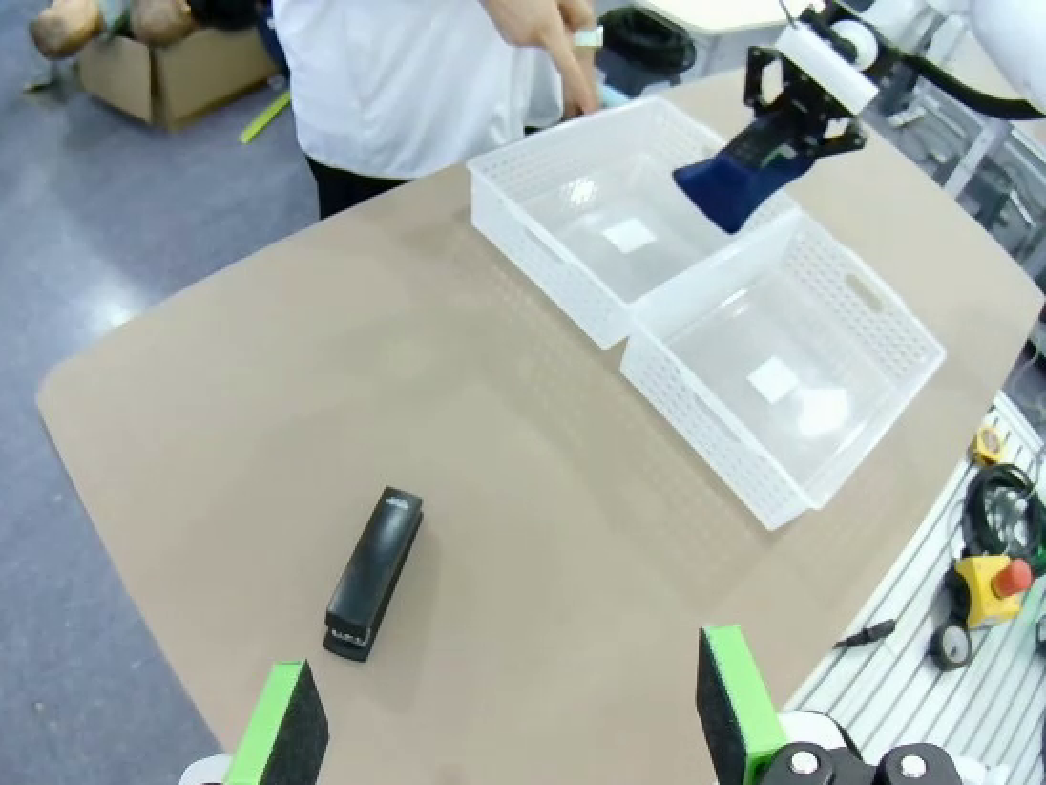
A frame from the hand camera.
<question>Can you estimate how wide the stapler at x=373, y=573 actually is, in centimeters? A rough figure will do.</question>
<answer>About 3 cm, judging by the image.</answer>
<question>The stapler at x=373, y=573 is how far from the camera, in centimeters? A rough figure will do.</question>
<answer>44 cm or so.</answer>
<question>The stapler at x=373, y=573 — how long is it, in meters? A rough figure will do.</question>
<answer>Probably 0.12 m.</answer>
